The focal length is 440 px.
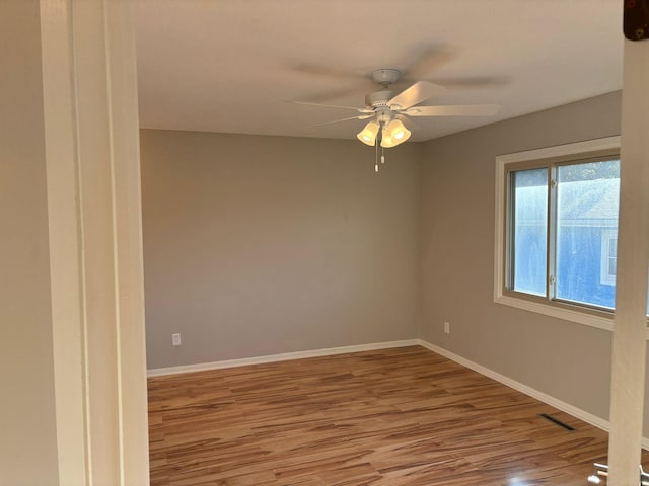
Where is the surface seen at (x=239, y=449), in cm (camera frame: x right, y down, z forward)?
(-58, 142, 303)

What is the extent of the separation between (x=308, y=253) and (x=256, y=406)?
183 centimetres

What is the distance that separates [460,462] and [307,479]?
1.00 metres

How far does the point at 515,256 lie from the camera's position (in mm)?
4168

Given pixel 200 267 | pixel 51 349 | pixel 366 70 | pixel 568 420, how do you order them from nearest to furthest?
pixel 51 349, pixel 366 70, pixel 568 420, pixel 200 267

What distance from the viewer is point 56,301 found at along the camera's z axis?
0.60 meters

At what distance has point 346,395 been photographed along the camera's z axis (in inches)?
155

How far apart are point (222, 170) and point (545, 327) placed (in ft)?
11.2

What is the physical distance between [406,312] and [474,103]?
9.20 feet

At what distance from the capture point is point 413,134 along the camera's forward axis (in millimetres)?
4727

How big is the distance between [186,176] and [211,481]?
291 centimetres

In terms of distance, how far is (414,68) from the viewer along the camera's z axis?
2.59m

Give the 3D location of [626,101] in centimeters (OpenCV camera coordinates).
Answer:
(44, -21, 64)

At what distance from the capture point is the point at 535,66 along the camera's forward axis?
8.43 feet

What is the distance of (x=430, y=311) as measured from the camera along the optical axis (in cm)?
530

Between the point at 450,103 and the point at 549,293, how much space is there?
5.93ft

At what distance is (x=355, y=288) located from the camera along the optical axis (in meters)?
5.19

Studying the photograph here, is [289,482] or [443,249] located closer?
[289,482]

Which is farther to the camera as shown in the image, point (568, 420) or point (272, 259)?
point (272, 259)

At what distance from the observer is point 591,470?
8.93 feet

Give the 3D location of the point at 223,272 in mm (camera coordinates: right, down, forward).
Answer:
(-1077, 319, 4695)

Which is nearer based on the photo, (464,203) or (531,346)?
(531,346)

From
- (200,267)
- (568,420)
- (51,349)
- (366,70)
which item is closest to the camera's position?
(51,349)
